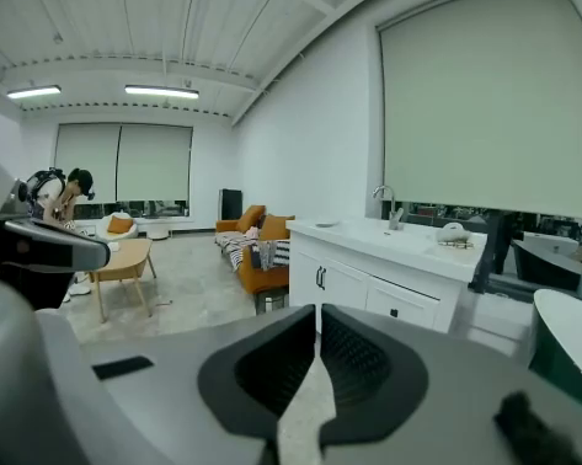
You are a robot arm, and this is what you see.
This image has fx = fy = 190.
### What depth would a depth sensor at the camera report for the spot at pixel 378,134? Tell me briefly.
47.2 inches or so.

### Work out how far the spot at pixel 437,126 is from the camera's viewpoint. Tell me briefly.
Roughly 33.8 inches from the viewpoint.

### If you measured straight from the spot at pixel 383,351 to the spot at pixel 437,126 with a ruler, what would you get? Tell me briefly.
55.6 inches

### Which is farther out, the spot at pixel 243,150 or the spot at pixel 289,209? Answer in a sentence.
I think the spot at pixel 243,150.

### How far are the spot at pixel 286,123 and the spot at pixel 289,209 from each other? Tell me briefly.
About 44.5 inches, straight-line.

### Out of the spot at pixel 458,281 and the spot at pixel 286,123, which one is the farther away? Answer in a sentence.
The spot at pixel 286,123 is farther.

